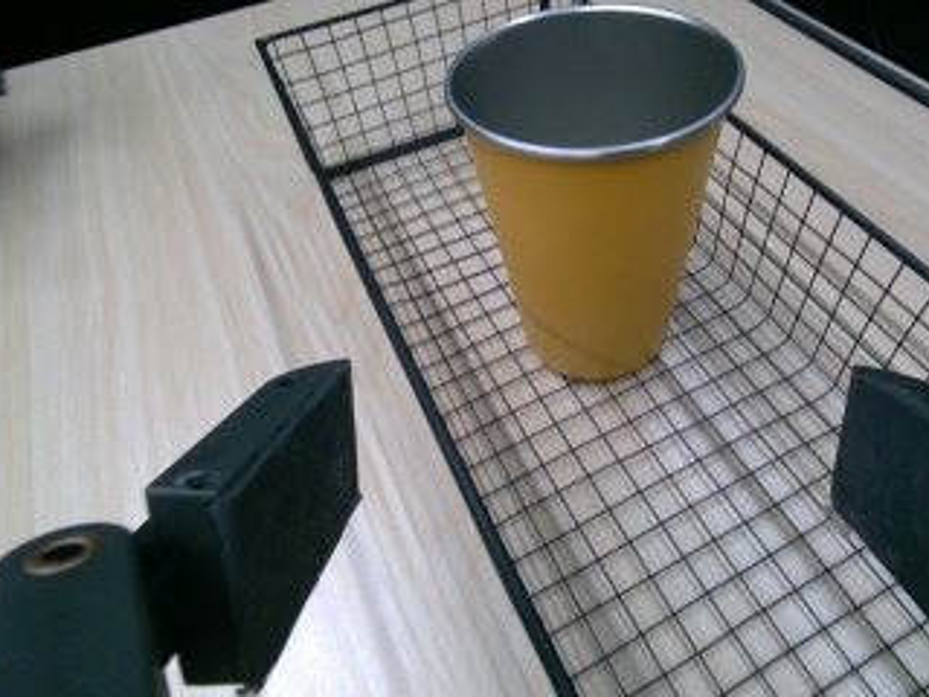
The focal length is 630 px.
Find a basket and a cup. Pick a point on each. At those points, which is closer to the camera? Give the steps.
Basket: at (698, 588), depth ≈ 20.3 cm
Cup: at (596, 91), depth ≈ 22.4 cm
Compare the depths: 20.3 < 22.4
Closer: basket
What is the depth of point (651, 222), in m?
0.18
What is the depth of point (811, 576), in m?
0.20
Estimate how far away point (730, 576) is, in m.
0.20
